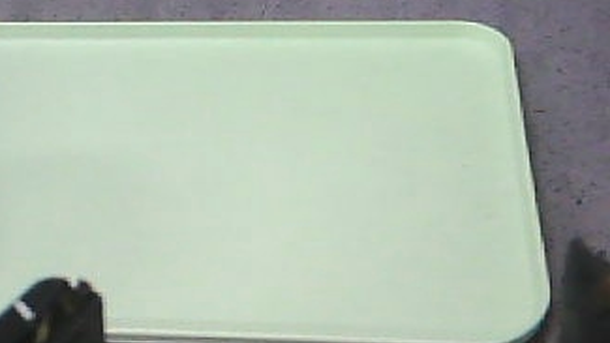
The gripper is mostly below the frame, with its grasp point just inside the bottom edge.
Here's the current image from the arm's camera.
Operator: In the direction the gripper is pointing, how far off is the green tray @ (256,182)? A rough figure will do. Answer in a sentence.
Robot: Measured along the approach axis, the fingertips are short of the green tray by 0.33 m.
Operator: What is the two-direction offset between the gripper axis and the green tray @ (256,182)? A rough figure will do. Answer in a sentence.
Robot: Aligning the claw with the green tray @ (256,182) in the end effector's frame takes 0.03 m left and 0.15 m down.
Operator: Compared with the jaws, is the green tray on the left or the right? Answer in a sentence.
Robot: Aligning the TCP with the green tray requires a shift to the left.
